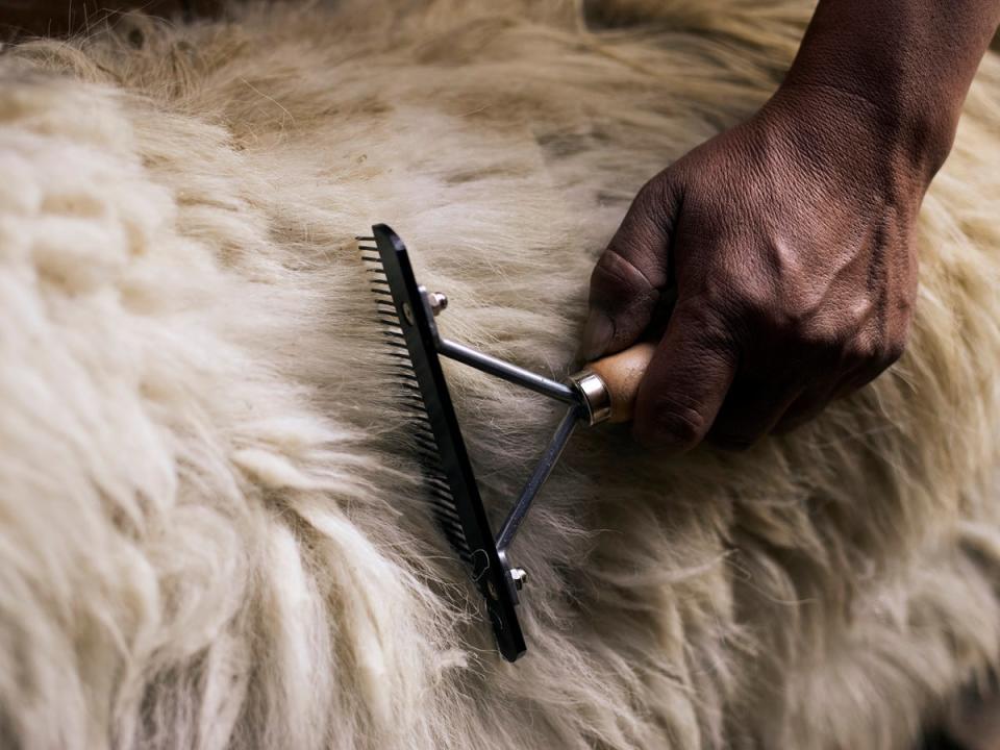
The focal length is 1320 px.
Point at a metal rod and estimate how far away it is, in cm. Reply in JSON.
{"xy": [538, 477], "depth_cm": 48.5}
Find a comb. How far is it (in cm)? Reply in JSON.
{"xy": [444, 427], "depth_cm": 46.8}
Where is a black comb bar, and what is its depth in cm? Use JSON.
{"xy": [449, 449], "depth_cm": 47.3}
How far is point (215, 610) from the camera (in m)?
0.451
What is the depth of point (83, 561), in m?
0.432
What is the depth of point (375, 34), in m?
0.602
